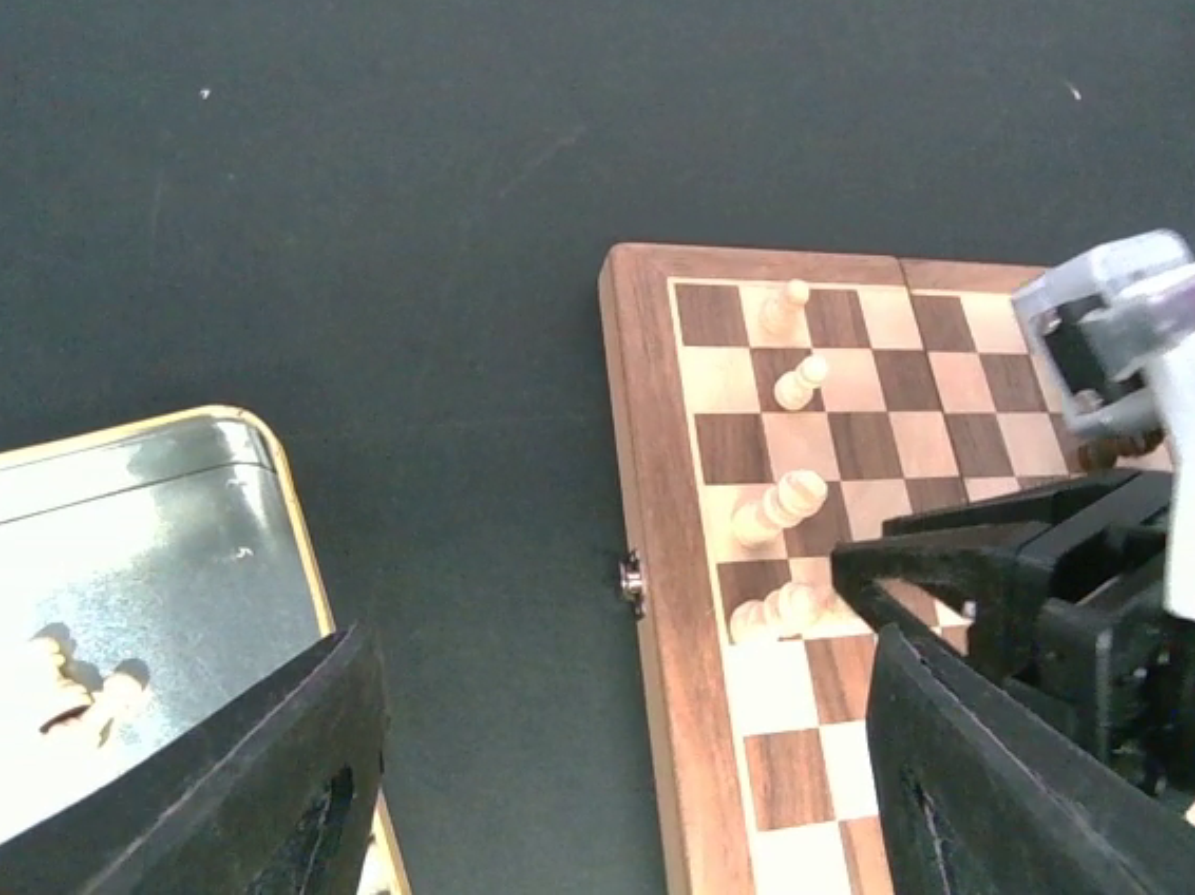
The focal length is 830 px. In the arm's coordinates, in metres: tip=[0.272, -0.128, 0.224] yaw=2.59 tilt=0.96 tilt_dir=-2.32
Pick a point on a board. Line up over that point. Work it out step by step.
Board: at (934, 410)
Spot straight below the gripper: (463, 775)
Error right in the image ≈ 0.188 m
Error up in the image ≈ 0.150 m
Image right, in the arm's axes = (cos(yaw), sin(yaw)) = (cos(2.59), sin(2.59)) = (-0.852, 0.524)
Image up, in the arm's axes = (-sin(yaw), cos(yaw)) = (-0.524, -0.852)
Move = error right × image right + error up × image up = 0.188 × (-0.852, 0.524) + 0.150 × (-0.524, -0.852) = (-0.239, -0.029) m
New position = tip + move = (0.272, -0.128) + (-0.239, -0.029) = (0.033, -0.157) m
Distance to move = √((-0.239)² + (-0.029)²) = 0.241 m
Lined up to begin with (within 0.02 m)? 0.241 ≥ 0.02, so no
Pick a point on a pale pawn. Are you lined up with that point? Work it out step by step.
Pale pawn: at (794, 389)
Spot straight below the gripper: (463, 775)
Error right in the image ≈ 0.116 m
Error up in the image ≈ 0.145 m
Image right, in the arm's axes = (cos(yaw), sin(yaw)) = (cos(2.59), sin(2.59)) = (-0.852, 0.524)
Image up, in the arm's axes = (-sin(yaw), cos(yaw)) = (-0.524, -0.852)
Move = error right × image right + error up × image up = 0.116 × (-0.852, 0.524) + 0.145 × (-0.524, -0.852) = (-0.175, -0.063) m
New position = tip + move = (0.272, -0.128) + (-0.175, -0.063) = (0.097, -0.191) m
Distance to move = √((-0.175)² + (-0.063)²) = 0.186 m
Lined up (within 0.02 m)? 0.186 ≥ 0.02, so no
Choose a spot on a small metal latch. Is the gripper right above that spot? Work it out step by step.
Small metal latch: at (630, 568)
Spot straight below the gripper: (463, 775)
Error right in the image ≈ 0.053 m
Error up in the image ≈ 0.071 m
Image right, in the arm's axes = (cos(yaw), sin(yaw)) = (cos(2.59), sin(2.59)) = (-0.852, 0.524)
Image up, in the arm's axes = (-sin(yaw), cos(yaw)) = (-0.524, -0.852)
Move = error right × image right + error up × image up = 0.053 × (-0.852, 0.524) + 0.071 × (-0.524, -0.852) = (-0.082, -0.033) m
New position = tip + move = (0.272, -0.128) + (-0.082, -0.033) = (0.190, -0.161) m
Distance to move = √((-0.082)² + (-0.033)²) = 0.088 m
Lined up (within 0.02 m)? 0.088 ≥ 0.02, so no
